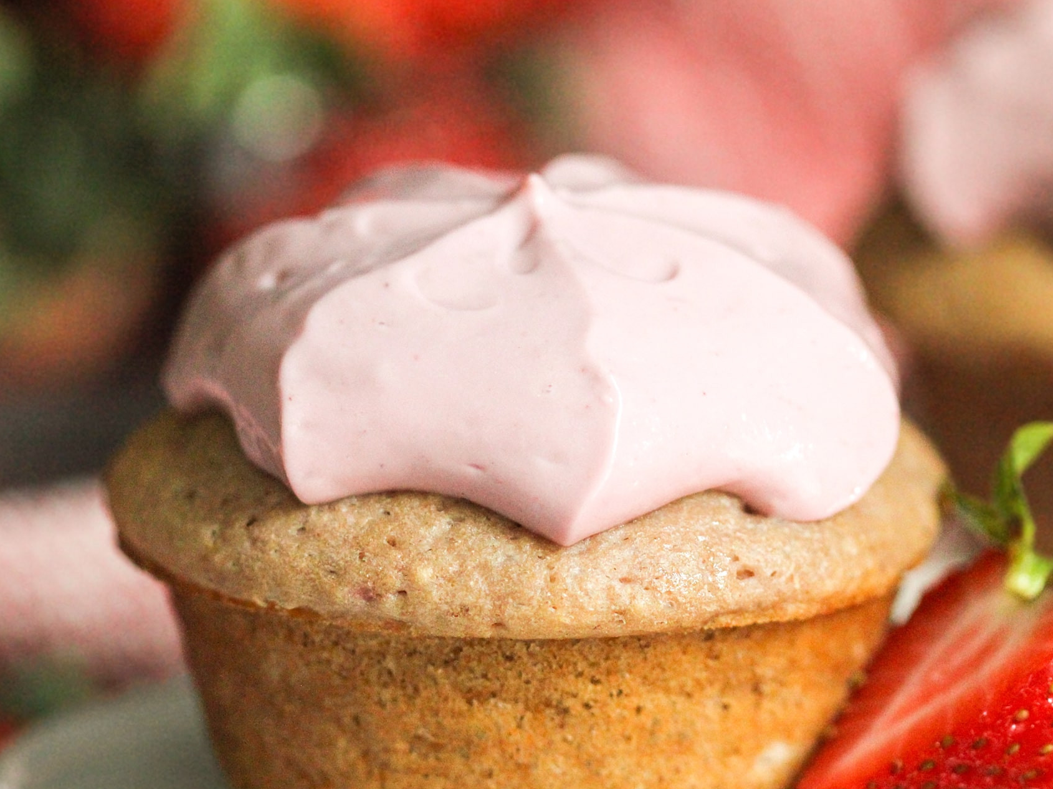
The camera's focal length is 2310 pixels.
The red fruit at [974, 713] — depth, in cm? 20.4
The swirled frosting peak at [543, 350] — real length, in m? 0.063
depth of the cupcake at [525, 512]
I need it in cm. 20.0
